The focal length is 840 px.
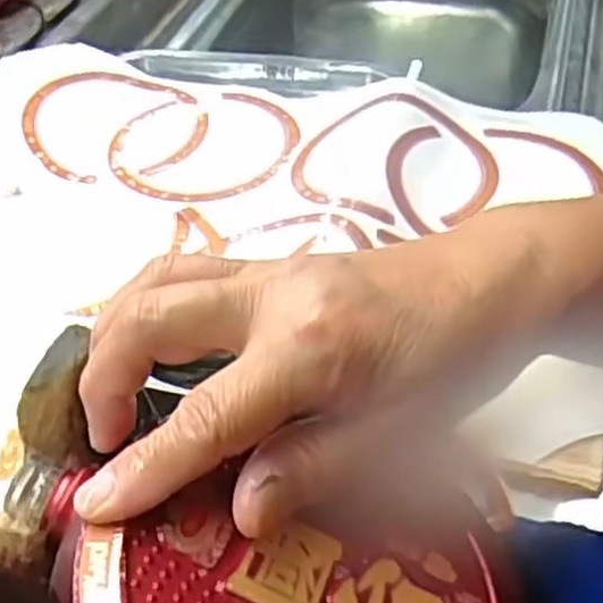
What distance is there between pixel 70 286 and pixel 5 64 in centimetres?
26.3

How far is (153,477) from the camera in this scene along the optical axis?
0.738 ft

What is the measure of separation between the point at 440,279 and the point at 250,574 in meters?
0.100

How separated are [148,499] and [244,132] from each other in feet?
1.509

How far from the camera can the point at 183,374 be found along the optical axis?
0.251m

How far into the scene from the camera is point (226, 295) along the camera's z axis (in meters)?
0.243

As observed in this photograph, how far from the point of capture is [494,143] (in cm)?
59.9

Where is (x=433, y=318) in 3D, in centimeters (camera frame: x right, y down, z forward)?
(3.6, 0.5, 23.8)

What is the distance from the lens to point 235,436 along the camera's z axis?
0.225 m

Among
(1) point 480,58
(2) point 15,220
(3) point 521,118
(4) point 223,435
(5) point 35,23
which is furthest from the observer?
(1) point 480,58

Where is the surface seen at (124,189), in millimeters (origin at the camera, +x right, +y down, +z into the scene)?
(-127, -80, 594)

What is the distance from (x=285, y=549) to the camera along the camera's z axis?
239 mm

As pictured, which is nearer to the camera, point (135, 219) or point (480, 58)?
point (135, 219)

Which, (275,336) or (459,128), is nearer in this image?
(275,336)

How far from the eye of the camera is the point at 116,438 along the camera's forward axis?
25.4 cm

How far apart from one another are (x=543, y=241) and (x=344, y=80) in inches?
16.35

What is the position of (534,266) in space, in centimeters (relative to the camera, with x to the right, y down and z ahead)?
(7.0, -1.0, 26.1)

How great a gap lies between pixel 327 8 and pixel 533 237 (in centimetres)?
72.6

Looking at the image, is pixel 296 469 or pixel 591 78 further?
pixel 591 78

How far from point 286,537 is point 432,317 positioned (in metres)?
0.076

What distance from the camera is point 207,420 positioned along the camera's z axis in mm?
224

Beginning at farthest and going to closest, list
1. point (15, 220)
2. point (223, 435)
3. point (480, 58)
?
1. point (480, 58)
2. point (15, 220)
3. point (223, 435)

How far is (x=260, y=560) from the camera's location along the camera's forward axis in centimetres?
23.3
